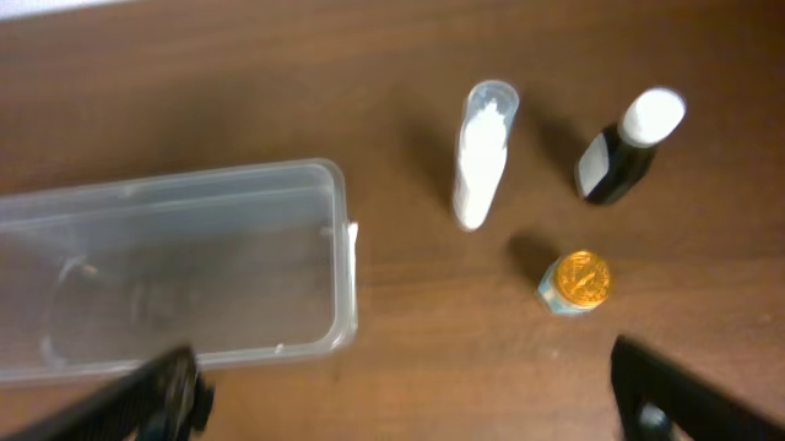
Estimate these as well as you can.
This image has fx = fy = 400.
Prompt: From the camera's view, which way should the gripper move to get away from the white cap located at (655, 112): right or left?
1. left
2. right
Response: 1.

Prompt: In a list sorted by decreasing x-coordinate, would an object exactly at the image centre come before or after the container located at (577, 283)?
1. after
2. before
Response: 1.

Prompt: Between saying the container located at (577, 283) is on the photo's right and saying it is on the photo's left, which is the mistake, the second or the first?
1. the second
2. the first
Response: 1.

